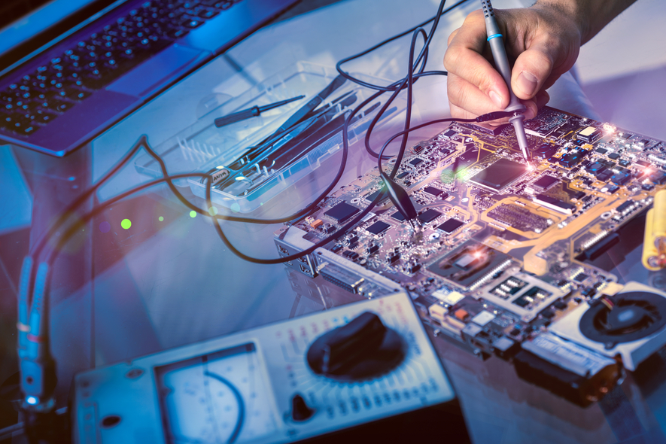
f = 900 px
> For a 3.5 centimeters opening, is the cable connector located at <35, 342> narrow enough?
Yes
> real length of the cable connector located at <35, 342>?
9.2 centimeters
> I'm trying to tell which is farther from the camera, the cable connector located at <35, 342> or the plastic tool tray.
The plastic tool tray
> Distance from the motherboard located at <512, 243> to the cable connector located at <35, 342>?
30.7 centimeters
